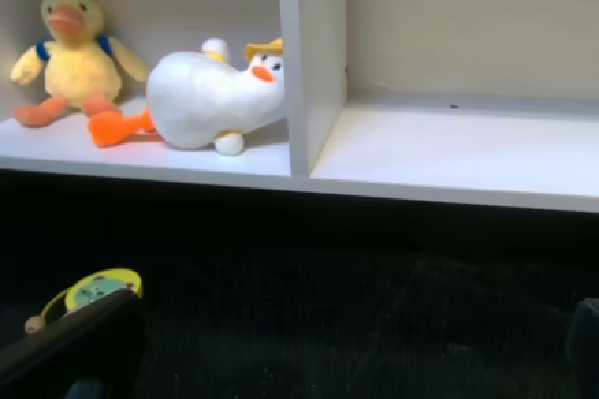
1. Is the yellow duck plush @ (78,56) located at a straight-line distance of at most 0.3 m from the gripper's fingertips? True or false?
false
2. Gripper needs to line up with the white goose plush @ (212,103). Right or left?
left
3. Would 0.1 m of travel straight ahead put the fingertips short of the white goose plush @ (212,103)? True or false?
true
